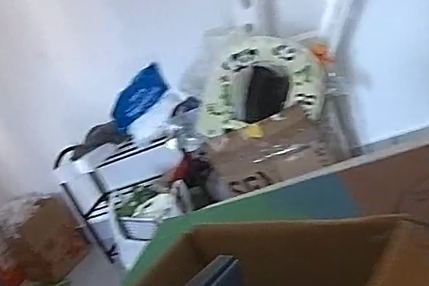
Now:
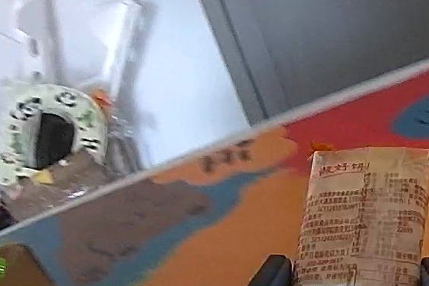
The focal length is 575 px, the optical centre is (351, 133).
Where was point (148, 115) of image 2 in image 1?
[363, 73]
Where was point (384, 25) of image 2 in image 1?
out of view
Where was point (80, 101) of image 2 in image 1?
[299, 55]
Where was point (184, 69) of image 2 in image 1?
[404, 29]
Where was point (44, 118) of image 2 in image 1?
[256, 71]
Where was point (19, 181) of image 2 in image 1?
[225, 133]
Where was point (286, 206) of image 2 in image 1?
out of view
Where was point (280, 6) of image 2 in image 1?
out of view
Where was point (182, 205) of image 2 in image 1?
out of view
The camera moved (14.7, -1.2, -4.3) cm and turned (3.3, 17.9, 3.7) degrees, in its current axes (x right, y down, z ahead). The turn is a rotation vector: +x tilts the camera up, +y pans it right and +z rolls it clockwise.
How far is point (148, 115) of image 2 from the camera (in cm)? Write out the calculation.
Match in image 1: (363, 73)
Lens distortion: too large to triangulate
Estimated depth ≈ 199.7 cm
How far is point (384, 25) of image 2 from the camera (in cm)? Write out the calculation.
Match in image 1: out of view, so can't triangulate
Estimated depth ≈ 209.5 cm
